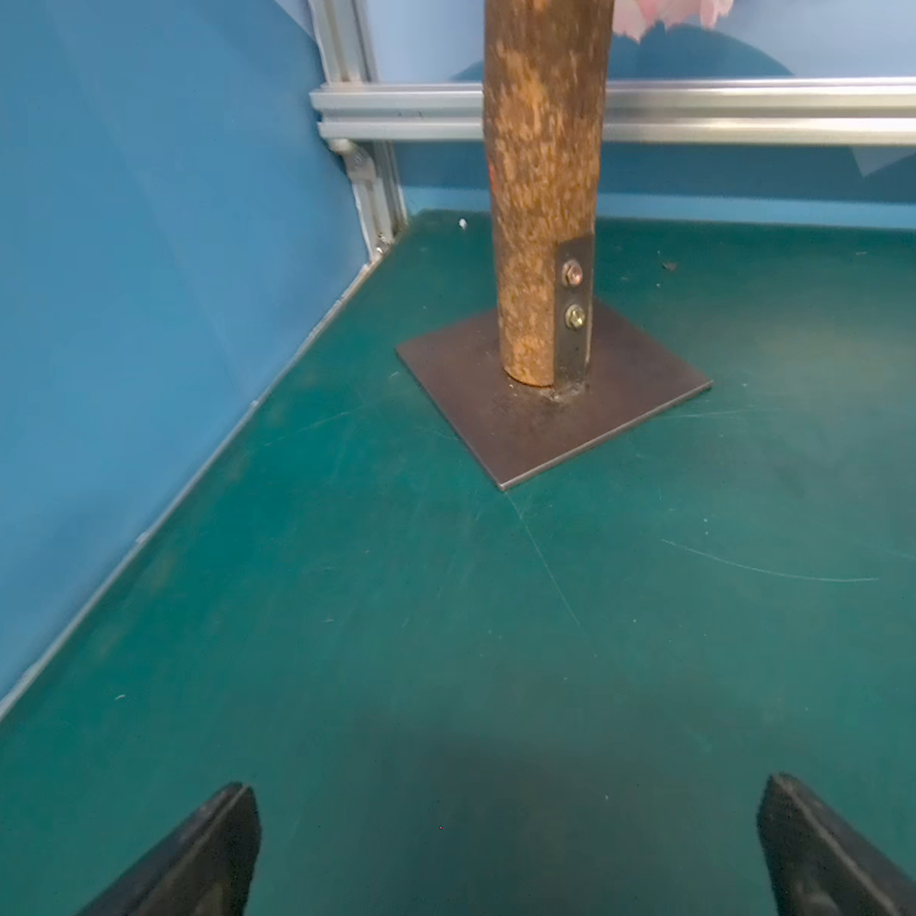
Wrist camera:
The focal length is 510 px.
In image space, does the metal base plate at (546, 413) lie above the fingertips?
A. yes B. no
A.
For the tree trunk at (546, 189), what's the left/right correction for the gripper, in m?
0.016 m right.
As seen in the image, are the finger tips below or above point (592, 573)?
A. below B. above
A.
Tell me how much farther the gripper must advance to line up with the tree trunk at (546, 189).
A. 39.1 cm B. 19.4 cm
B.
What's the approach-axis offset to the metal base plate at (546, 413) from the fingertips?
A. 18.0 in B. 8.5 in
B.
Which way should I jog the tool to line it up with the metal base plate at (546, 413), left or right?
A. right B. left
A.
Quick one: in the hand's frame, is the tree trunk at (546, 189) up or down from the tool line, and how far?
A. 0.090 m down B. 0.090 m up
B.
